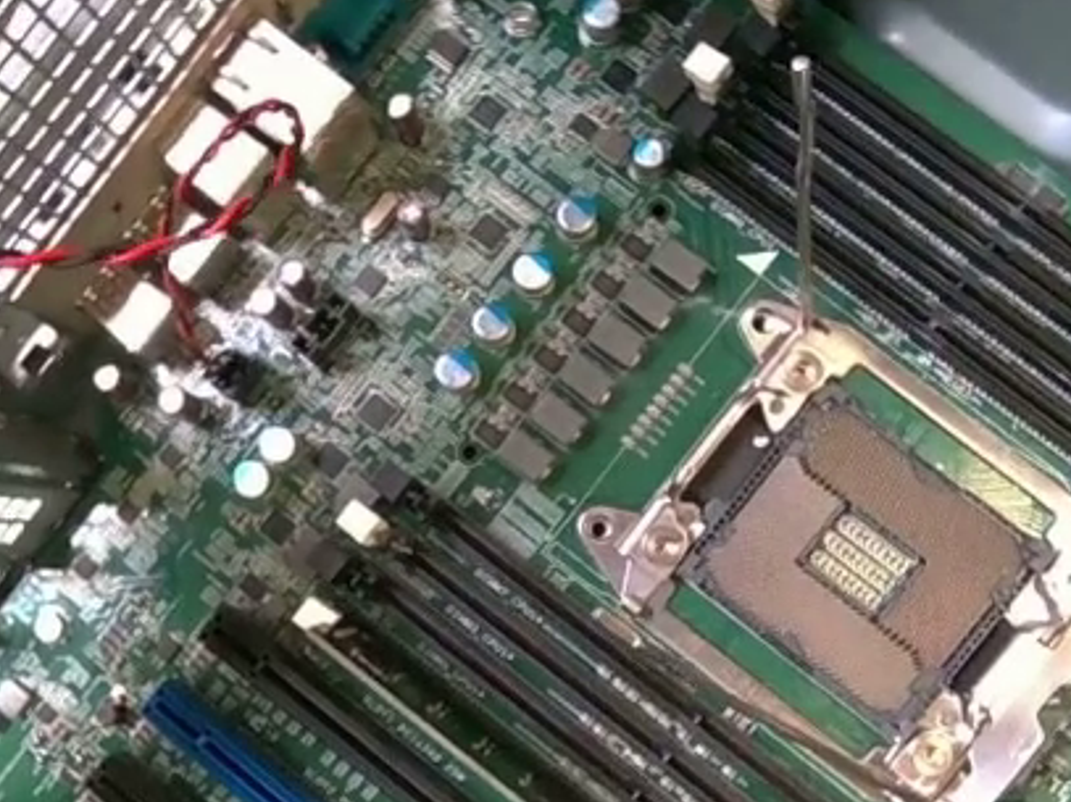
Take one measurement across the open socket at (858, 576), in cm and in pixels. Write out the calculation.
Real size ≈ 6.4 cm
Edges: (795, 662), (976, 419)
Size in the image = √((976 − 795)² + (662 − 419)²) = 303 px
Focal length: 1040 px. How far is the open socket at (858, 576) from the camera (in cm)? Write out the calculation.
Depth = focal length × real size ÷ size in the image = 1040 × 6.4 ÷ 303 = 22.0 cm
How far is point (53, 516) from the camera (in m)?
0.228
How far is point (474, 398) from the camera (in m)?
0.225
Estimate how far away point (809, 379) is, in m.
0.214
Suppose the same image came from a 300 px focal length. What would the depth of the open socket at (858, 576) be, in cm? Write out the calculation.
Depth = focal length × real size ÷ size in the image = 300 × 6.4 ÷ 303 = 6.3 cm
